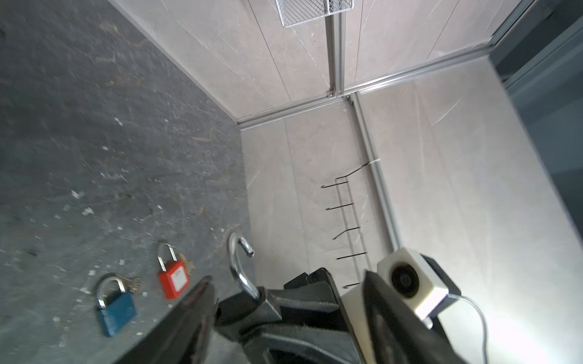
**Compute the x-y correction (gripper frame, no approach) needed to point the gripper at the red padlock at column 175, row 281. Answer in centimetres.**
Left by 19.7 cm, then down by 22.6 cm.

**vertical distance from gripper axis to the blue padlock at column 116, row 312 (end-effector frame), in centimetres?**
Down by 18.1 cm.

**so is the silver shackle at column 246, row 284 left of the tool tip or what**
Yes.

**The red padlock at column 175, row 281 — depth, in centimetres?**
About 35.0 cm.

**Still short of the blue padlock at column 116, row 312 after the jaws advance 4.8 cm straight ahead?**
Yes.

